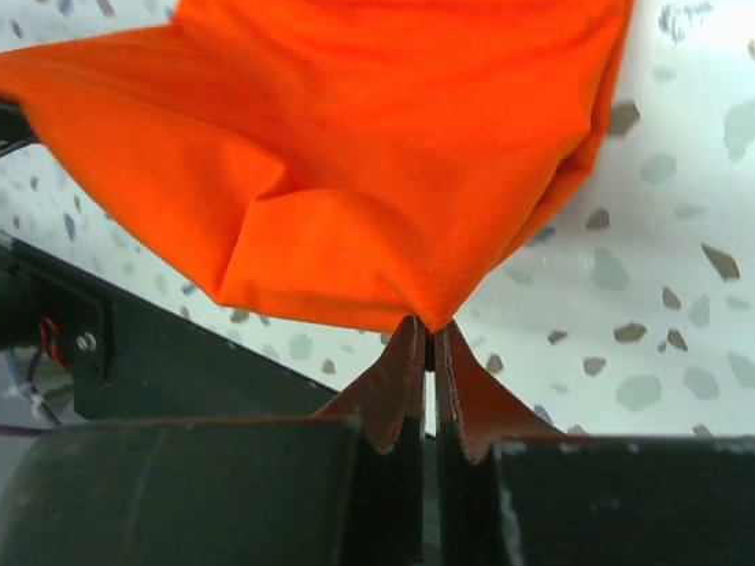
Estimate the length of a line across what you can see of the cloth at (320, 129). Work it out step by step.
Actual size ≈ 21.3 cm
Edges: (34, 129), (604, 129)
Size in pixels = 604 - 34 = 570 px
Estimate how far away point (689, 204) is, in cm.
21.3
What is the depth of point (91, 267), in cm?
40.5
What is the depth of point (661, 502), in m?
0.031
